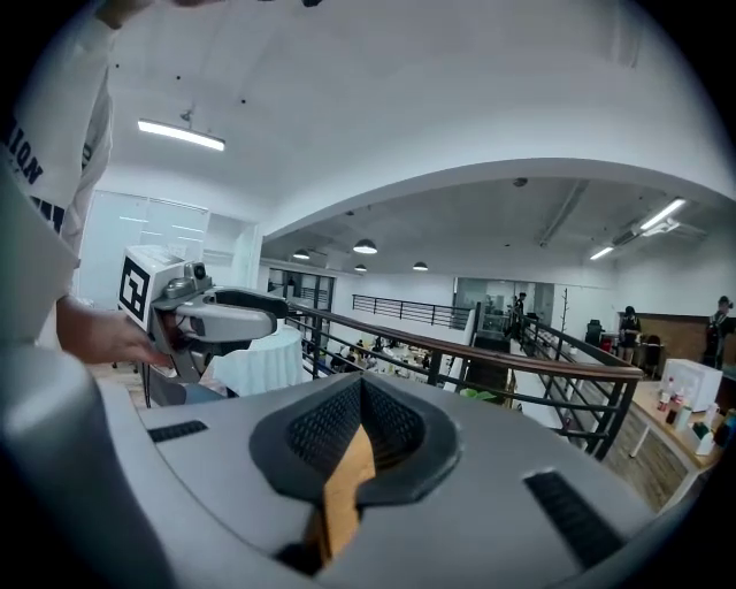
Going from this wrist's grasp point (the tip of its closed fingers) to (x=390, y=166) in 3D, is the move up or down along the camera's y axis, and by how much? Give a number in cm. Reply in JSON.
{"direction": "up", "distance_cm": 116.6}

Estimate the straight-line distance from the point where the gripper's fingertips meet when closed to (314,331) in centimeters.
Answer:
189.9

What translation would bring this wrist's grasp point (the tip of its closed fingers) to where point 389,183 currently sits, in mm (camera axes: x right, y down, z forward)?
(211, -977, 1241)

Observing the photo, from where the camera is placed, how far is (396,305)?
606.5 centimetres

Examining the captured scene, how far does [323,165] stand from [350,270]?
15.330 feet

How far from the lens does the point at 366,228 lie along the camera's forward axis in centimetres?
498.5

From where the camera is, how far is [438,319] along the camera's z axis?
17.552 ft

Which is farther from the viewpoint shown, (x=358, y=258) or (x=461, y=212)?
(x=358, y=258)

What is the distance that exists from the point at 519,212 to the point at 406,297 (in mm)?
4105

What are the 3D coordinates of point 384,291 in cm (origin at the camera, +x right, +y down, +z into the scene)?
(70.4, 1.3, 635.3)

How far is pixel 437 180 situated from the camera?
46.33 inches

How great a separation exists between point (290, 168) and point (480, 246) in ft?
16.259

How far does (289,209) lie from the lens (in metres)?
2.484

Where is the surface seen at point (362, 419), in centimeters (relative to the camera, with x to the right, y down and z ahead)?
(-0.1, 6.9, 8.2)

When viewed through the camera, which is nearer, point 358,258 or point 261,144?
point 261,144

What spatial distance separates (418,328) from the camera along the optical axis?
560.3 centimetres

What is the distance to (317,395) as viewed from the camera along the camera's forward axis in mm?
62

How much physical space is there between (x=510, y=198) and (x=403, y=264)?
12.098 feet

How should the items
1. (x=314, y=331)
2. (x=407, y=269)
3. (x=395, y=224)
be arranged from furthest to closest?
(x=407, y=269)
(x=395, y=224)
(x=314, y=331)

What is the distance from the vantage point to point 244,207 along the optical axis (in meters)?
2.576

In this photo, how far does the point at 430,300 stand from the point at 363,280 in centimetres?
263.6

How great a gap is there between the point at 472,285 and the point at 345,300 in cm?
461.1

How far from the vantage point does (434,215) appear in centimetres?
372.8

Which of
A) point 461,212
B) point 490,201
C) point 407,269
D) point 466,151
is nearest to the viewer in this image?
point 466,151

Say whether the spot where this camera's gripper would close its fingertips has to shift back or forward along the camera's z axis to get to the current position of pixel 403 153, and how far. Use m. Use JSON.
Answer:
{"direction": "forward", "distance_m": 1.166}

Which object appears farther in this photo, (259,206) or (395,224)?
(395,224)

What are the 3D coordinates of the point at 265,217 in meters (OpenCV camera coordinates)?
(-1.894, -1.384, 2.884)
